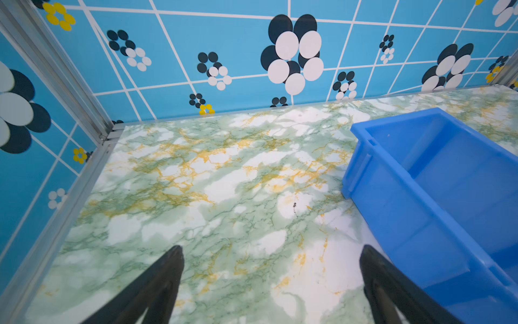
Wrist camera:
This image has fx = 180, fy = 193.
Prompt: Where in the image can you see the bin?
Response: (x=420, y=224)

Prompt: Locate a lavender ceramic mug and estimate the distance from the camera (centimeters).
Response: No lavender ceramic mug visible

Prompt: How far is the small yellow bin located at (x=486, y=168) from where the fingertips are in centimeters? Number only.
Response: No small yellow bin in this image

